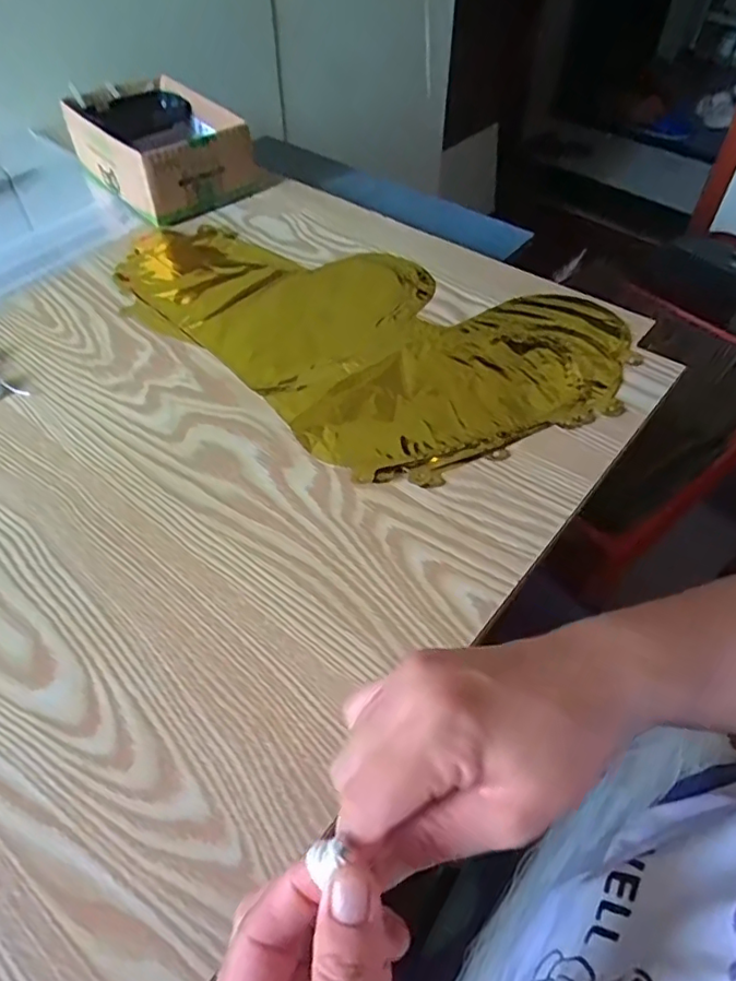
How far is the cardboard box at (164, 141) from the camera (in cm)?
66.3
